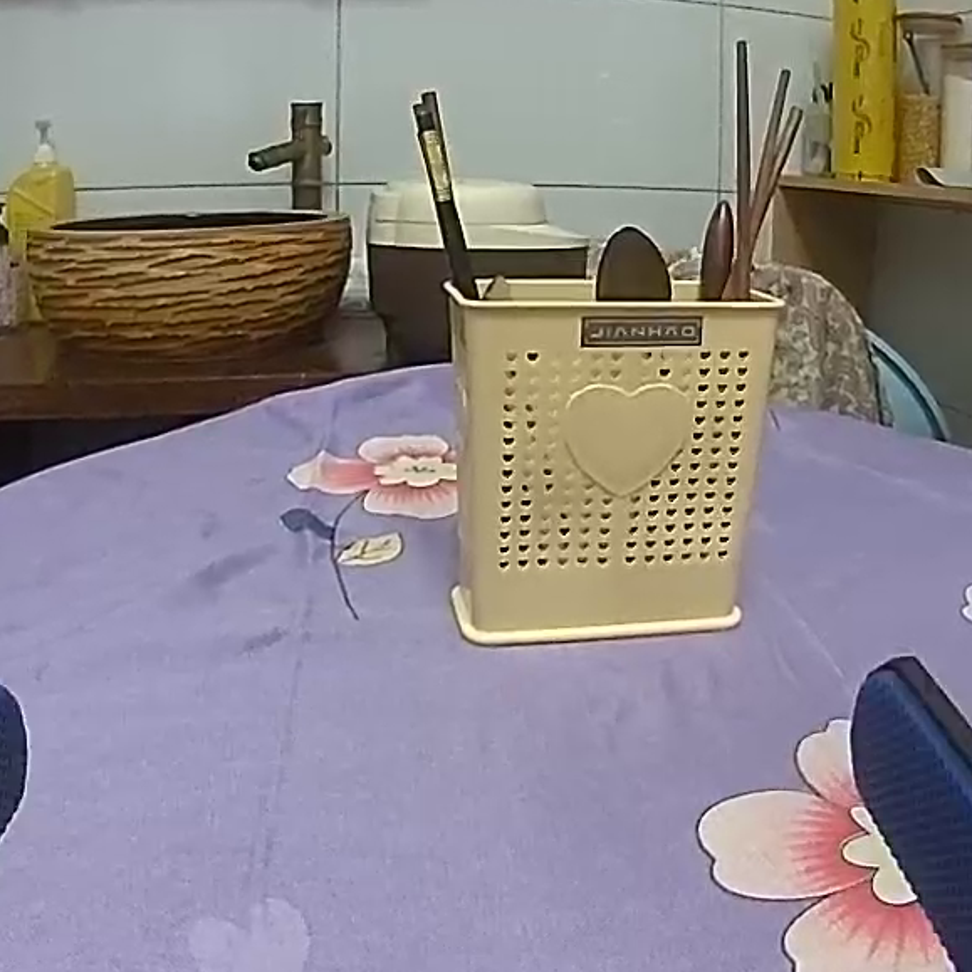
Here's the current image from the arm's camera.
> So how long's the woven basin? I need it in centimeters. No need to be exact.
34 centimeters.
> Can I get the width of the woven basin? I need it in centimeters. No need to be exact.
14 centimeters.
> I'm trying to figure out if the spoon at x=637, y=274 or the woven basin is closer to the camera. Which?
The spoon.
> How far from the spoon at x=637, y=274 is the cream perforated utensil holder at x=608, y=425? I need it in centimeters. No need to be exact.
6 centimeters.
